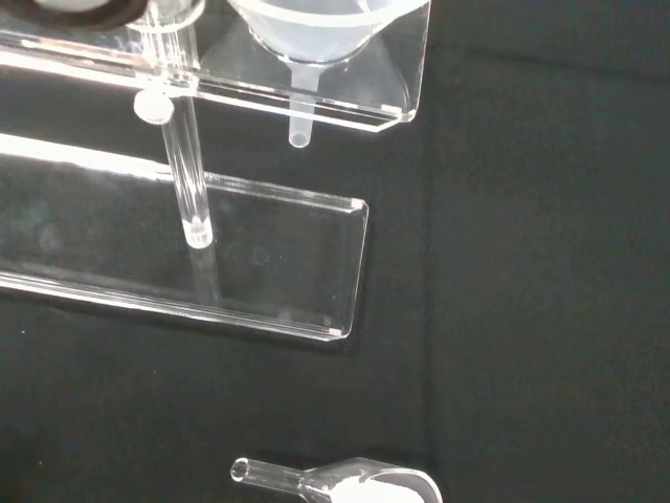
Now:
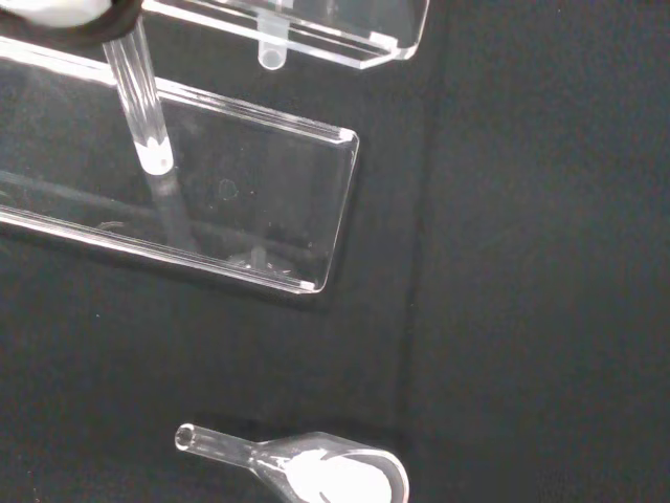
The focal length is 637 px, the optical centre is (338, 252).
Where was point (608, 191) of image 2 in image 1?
[589, 234]
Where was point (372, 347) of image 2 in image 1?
[396, 382]
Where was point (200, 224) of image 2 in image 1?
[238, 287]
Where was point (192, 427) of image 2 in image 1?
[246, 460]
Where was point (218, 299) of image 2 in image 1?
[258, 349]
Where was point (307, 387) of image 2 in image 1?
[342, 421]
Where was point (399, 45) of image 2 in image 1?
[403, 111]
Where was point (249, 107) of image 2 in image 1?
[273, 188]
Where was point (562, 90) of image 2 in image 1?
[538, 154]
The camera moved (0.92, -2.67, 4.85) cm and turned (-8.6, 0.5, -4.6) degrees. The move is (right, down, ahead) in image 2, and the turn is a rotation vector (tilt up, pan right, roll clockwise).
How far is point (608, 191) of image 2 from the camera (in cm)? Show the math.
Match in image 1: (589, 234)
Lens distortion: small
With the camera's turn undone = (589, 234) rotated by (8.6, -0.5, 4.6) degrees = (590, 158)
Parallax in y = 158 - 191 = -33 px
Pixels from centre = 158 - 252 = -94 px
Depth = (focal length * move down - pixels from centre * move ahead) / parallax = (637 * (-2.67) - (-94) * 4.85) / (-33) = (-1700.79 - (-455.9)) / (-33) = -1244.89 / (-33) = 37.7 cm
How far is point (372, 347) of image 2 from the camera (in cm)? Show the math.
Match in image 1: (396, 382)
Lens distortion: small
With the camera's turn undone = (396, 382) rotated by (8.6, -0.5, 4.6) degrees = (383, 289)
Parallax in y = 289 - 347 = -58 px
Pixels from centre = 289 - 252 = 37 px
Depth = (focal length * move down - pixels from centre * move ahead) / parallax = (637 * (-2.67) - 37 * 4.85) / (-58) = (-1700.79 - 179.45) / (-58) = -1880.24 / (-58) = 32.4 cm
